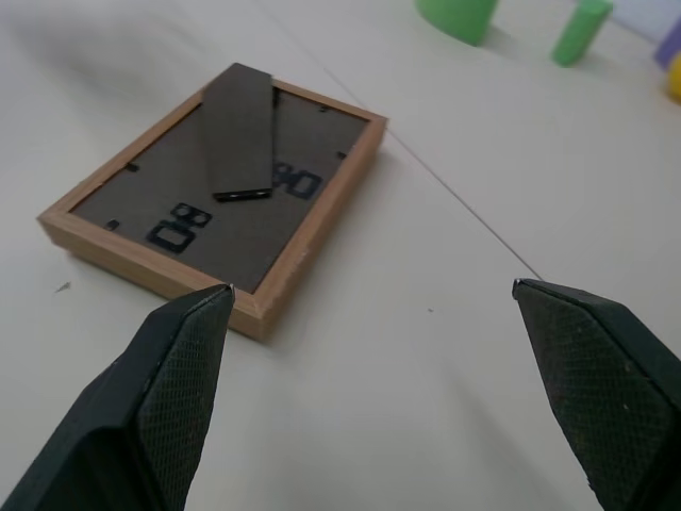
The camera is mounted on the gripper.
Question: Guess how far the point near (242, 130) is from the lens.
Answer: 24 cm

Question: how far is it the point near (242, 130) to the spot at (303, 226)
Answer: 8 cm

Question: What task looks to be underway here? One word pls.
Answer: Grasping

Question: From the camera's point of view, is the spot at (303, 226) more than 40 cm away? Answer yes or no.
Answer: No

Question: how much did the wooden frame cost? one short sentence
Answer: Can't tell its price from the photo.

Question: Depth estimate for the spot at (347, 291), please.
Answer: 22 cm

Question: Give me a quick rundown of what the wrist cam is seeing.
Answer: A wood-edged picture frame lies face down on a white tabletop, with its dark backing and stand leg showing. Blurry green objects sit near the top edge, with bits of purple and yellow at the top right. Two dark textured gripper fingers come in from the bottom corners.

